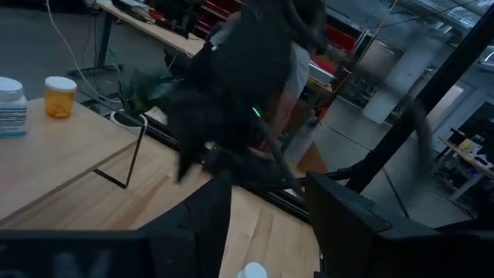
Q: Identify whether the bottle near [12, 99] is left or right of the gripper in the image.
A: left
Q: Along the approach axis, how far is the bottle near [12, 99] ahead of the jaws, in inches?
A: 10.1
